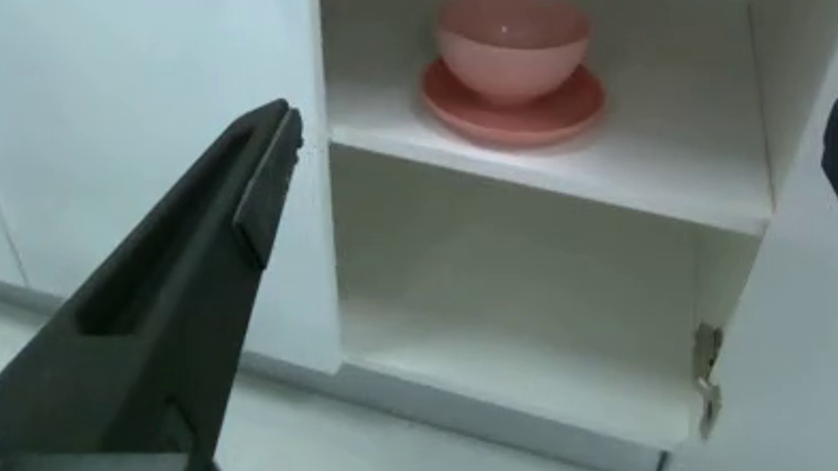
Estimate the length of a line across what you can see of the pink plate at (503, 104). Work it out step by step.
Actual size ≈ 15.5 cm
Endpoints: (425, 101), (600, 109)
Apparent size = √((600 - 425)² + (109 - 101)²) = 175 px
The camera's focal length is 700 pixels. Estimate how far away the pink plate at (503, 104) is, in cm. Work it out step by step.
Depth = focal length · actual size / apparent size = 700 · 15.5 / 175 = 62.0 cm
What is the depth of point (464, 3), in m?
0.680
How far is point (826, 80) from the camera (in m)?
0.485
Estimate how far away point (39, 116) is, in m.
0.654
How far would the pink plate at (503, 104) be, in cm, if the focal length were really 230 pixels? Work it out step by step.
Depth = focal length · actual size / apparent size = 230 · 15.5 / 175 = 20.4 cm
